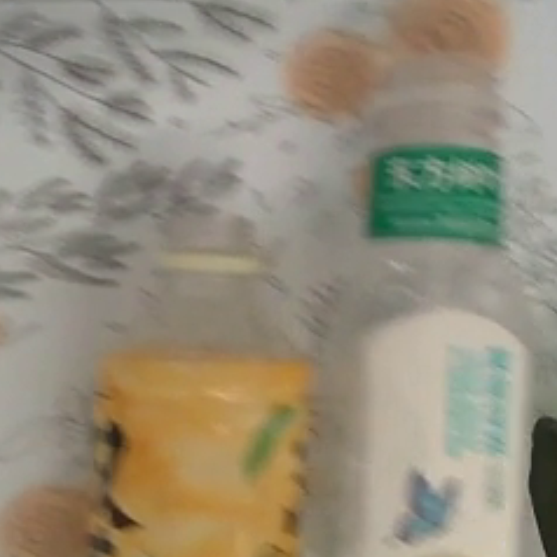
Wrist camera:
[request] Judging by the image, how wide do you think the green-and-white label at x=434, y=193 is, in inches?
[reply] 1.0 inches
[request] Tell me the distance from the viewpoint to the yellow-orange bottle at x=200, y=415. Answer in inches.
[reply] 9.4 inches
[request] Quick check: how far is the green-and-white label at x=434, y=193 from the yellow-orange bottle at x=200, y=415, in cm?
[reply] 9.3 centimeters
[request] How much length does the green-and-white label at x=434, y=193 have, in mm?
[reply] 38 millimeters
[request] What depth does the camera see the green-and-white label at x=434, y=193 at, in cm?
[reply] 26.2 centimeters
